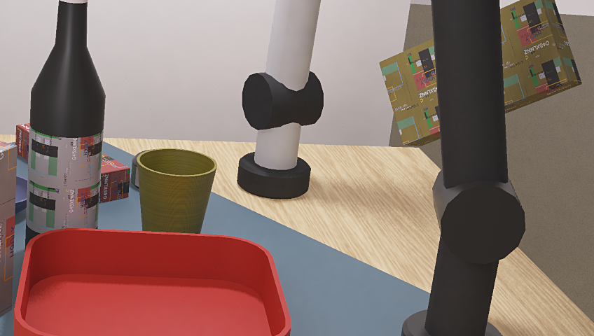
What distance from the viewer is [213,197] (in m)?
1.44

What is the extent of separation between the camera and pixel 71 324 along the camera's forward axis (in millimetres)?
1078

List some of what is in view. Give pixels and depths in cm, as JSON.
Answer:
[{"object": "cup", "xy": [174, 192], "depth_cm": 123.3}]

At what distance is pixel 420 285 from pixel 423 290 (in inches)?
0.58

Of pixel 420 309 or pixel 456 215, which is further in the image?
pixel 420 309

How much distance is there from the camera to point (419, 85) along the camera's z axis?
3.823 feet

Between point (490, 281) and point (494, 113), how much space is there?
165mm

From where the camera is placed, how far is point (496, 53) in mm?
978

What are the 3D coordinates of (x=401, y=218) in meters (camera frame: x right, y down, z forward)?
(0.135, 0.065, 1.448)

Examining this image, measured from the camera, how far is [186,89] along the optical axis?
1.78 m

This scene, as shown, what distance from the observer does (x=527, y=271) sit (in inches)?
52.53

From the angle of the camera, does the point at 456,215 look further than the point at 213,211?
No

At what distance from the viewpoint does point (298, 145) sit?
147.5 centimetres

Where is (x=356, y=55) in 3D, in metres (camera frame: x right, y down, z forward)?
(0.096, -0.183, 1.828)

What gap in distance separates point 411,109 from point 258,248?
21.7 cm

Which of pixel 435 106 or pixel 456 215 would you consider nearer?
pixel 456 215

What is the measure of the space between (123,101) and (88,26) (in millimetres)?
132

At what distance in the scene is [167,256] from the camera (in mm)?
1189
